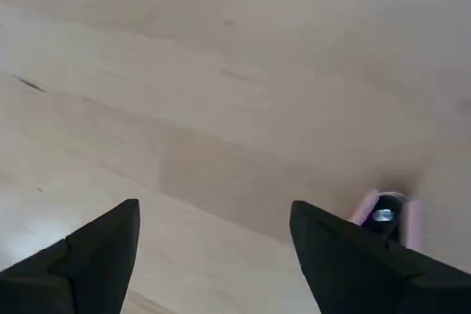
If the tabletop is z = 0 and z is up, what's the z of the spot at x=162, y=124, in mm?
approximately 0 mm

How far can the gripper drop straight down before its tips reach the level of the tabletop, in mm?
approximately 71 mm

